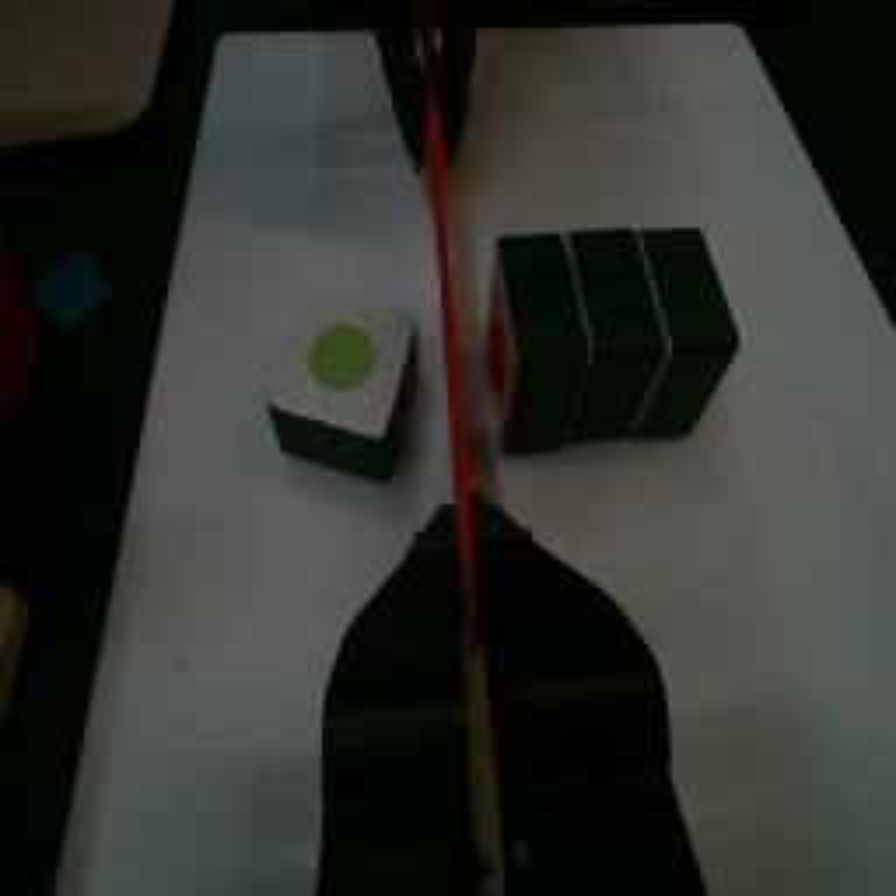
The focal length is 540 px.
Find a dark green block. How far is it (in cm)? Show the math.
Location: (614, 281)
Edge pixels: (591, 335), (664, 334)
Apparent span = √((664 - 591)² + (335 - 334)²) = 73 px
Physical span ≈ 2.1 cm
Depth = focal length · physical span / apparent span = 540 · 2.1 / 73 = 15.5 cm
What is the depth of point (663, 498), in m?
0.17
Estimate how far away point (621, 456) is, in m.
0.18
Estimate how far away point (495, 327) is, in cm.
17.1
